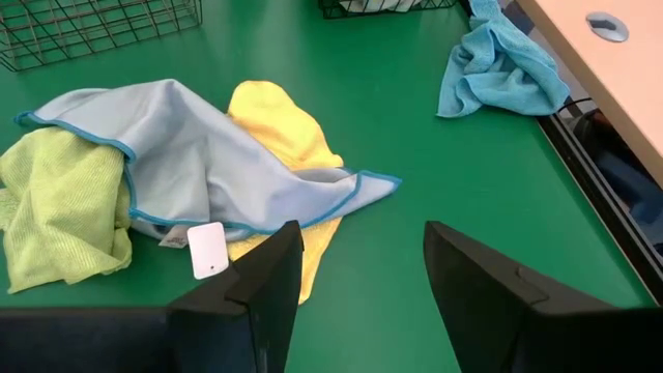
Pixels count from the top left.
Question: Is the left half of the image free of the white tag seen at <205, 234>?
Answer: no

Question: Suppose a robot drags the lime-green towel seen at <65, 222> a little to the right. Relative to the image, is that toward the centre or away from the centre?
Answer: toward the centre

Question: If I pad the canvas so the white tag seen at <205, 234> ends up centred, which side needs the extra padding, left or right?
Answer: left

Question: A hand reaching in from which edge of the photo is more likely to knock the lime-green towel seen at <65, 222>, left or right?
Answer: left

